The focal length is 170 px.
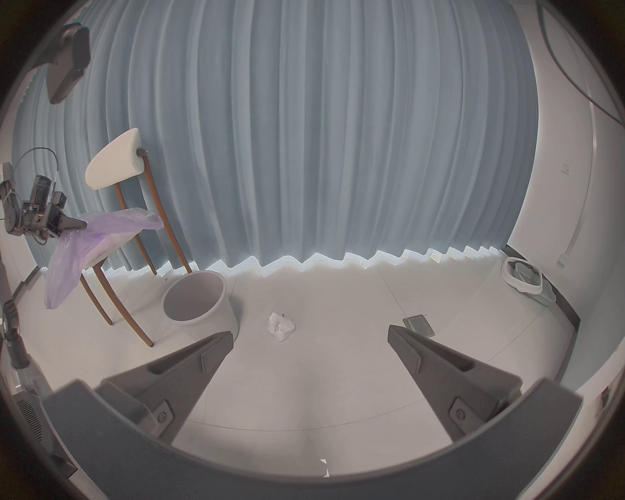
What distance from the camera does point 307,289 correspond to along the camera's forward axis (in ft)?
2.606

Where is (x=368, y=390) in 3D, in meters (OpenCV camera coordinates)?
(0.179, 0.439, 0.416)

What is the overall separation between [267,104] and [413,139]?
0.665 m

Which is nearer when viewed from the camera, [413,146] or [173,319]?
[173,319]

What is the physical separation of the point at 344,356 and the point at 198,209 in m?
0.909

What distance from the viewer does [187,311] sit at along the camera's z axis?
523 mm

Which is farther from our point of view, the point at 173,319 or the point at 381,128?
the point at 381,128

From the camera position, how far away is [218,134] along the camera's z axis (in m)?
0.570

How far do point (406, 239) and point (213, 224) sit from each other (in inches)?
40.73

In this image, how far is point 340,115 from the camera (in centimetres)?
57.9

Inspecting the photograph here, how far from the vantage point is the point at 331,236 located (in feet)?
2.933

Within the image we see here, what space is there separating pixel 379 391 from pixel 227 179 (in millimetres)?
1002

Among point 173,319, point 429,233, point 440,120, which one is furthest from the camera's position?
point 429,233

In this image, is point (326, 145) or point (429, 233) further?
point (429, 233)

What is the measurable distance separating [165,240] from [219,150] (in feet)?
1.886

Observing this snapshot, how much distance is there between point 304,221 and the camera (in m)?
0.798

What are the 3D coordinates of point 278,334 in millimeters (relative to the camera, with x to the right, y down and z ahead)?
(-118, 309, 573)

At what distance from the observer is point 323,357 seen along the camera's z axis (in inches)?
20.63

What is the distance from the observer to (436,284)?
2.529ft

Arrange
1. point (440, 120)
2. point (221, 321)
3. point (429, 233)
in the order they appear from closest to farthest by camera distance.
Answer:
point (221, 321) < point (440, 120) < point (429, 233)

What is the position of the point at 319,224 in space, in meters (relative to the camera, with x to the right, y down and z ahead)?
(0.044, -0.132, 0.887)

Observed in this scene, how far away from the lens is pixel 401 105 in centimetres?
53.6

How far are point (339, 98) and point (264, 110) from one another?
308 mm
